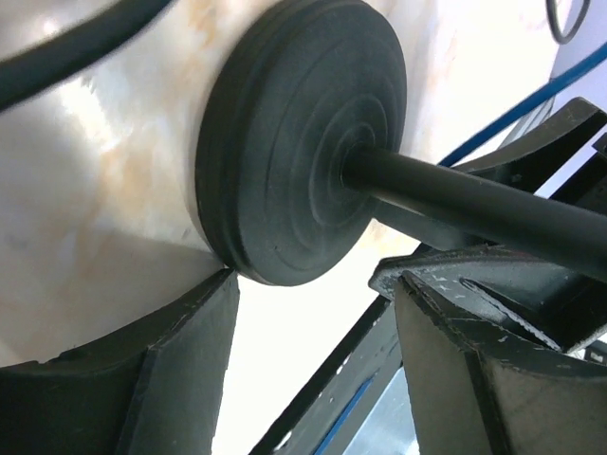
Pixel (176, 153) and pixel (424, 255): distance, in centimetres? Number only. 10.1
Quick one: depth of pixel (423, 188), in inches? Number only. 5.3
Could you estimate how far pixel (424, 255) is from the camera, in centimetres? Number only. 16.3
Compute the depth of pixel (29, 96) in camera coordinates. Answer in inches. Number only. 3.3
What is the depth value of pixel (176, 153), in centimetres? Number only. 11.6
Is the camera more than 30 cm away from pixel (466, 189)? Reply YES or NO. NO
